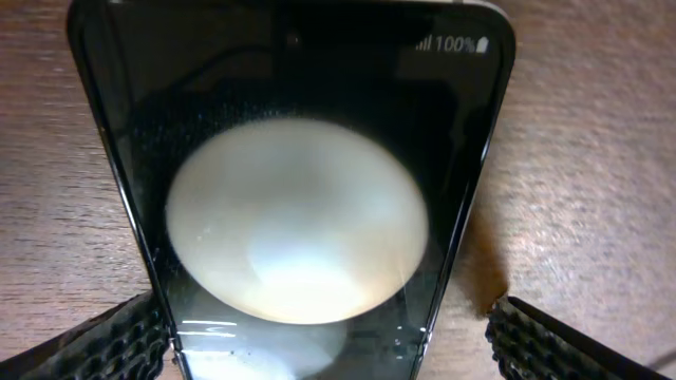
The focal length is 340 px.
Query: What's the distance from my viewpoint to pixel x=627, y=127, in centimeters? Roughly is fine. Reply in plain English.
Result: Looking through the camera, pixel x=627, y=127 is about 7 cm away.
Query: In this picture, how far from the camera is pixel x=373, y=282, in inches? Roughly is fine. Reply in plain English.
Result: Relative to the camera, pixel x=373, y=282 sits at a depth of 3 in.
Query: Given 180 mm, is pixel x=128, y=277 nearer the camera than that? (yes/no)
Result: Yes
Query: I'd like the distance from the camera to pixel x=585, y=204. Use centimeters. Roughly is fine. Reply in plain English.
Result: The distance between the lens and pixel x=585, y=204 is 8 cm.
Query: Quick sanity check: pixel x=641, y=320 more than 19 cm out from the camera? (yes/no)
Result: No
